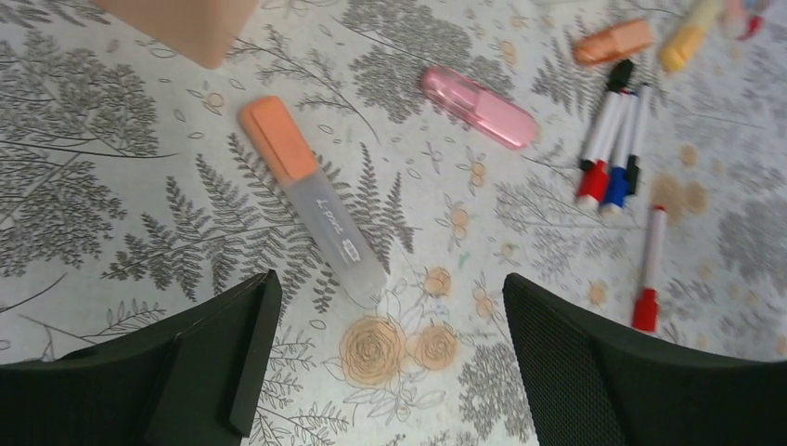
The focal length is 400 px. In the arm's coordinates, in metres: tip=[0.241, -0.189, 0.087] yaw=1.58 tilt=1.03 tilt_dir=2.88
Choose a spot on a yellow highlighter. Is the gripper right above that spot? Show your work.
Yellow highlighter: at (676, 55)
Where the gripper would land: (338, 273)
Offset right in the image ≈ 0.299 m
Offset up in the image ≈ 0.188 m
Image right, in the arm's axes = (cos(yaw), sin(yaw)) = (cos(1.58), sin(1.58)) = (-0.009, 1.000)
Image up, in the arm's axes = (-sin(yaw), cos(yaw)) = (-1.000, -0.009)
Move = offset right · image right + offset up · image up = 0.299 · (-0.009, 1.000) + 0.188 · (-1.000, -0.009) = (-0.191, 0.297) m
New position = tip + move = (0.241, -0.189) + (-0.191, 0.297) = (0.050, 0.108) m
Distance to move = √((-0.191)² + 0.297²) = 0.353 m
Lined up (within 0.02 m)? 0.353 ≥ 0.02, so no
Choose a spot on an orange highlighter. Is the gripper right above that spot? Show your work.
Orange highlighter: at (266, 120)
Where the gripper would land: (338, 273)
Offset right in the image ≈ -0.040 m
Offset up in the image ≈ 0.076 m
Image right, in the arm's axes = (cos(yaw), sin(yaw)) = (cos(1.58), sin(1.58)) = (-0.009, 1.000)
Image up, in the arm's axes = (-sin(yaw), cos(yaw)) = (-1.000, -0.009)
Move = offset right · image right + offset up · image up = -0.040 · (-0.009, 1.000) + 0.076 · (-1.000, -0.009) = (-0.076, -0.041) m
New position = tip + move = (0.241, -0.189) + (-0.076, -0.041) = (0.165, -0.230) m
Distance to move = √((-0.076)² + (-0.041)²) = 0.086 m
Lined up (within 0.02 m)? 0.086 ≥ 0.02, so no
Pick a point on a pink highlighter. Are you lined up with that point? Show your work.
Pink highlighter: at (490, 113)
Where the gripper would land: (338, 273)
Offset right in the image ≈ 0.099 m
Offset up in the image ≈ 0.103 m
Image right, in the arm's axes = (cos(yaw), sin(yaw)) = (cos(1.58), sin(1.58)) = (-0.009, 1.000)
Image up, in the arm's axes = (-sin(yaw), cos(yaw)) = (-1.000, -0.009)
Move = offset right · image right + offset up · image up = 0.099 · (-0.009, 1.000) + 0.103 · (-1.000, -0.009) = (-0.104, 0.098) m
New position = tip + move = (0.241, -0.189) + (-0.104, 0.098) = (0.137, -0.091) m
Distance to move = √((-0.104)² + 0.098²) = 0.143 m
Lined up (within 0.02 m)? 0.143 ≥ 0.02, so no
